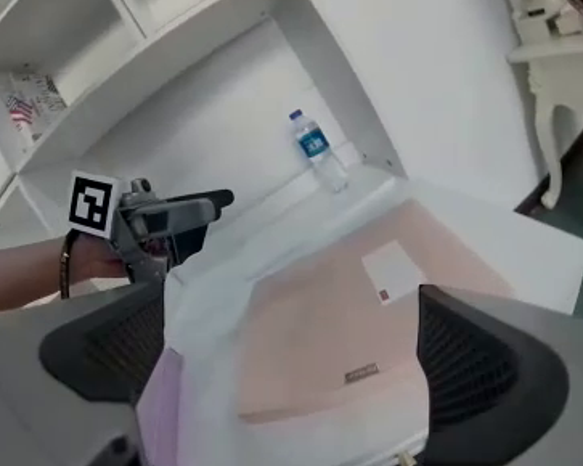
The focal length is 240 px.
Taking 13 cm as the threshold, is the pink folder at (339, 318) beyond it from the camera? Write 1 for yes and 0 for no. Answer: 1
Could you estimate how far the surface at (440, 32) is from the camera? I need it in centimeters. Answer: 53.8 cm
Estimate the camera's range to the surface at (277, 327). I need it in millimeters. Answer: 360 mm
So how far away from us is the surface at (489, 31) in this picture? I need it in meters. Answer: 0.540 m
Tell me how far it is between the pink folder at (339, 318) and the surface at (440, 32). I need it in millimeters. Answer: 878 mm
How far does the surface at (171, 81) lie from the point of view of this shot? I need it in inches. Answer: 20.9 in
